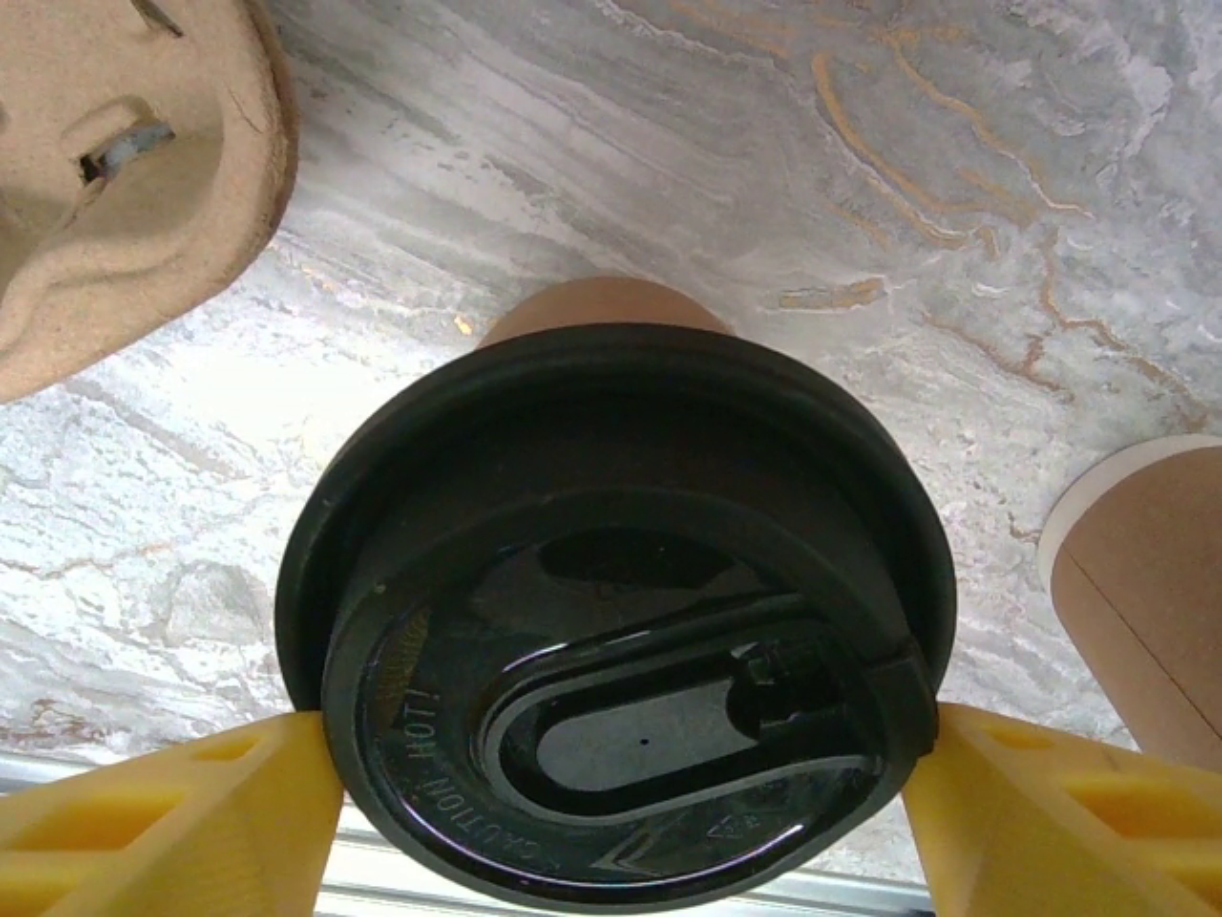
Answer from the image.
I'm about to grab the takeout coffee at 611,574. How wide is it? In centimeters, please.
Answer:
7.6 cm
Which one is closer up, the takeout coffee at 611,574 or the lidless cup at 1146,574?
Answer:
the takeout coffee
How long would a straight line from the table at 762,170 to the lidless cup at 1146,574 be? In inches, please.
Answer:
4.8 in
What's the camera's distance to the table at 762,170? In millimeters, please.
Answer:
158 mm
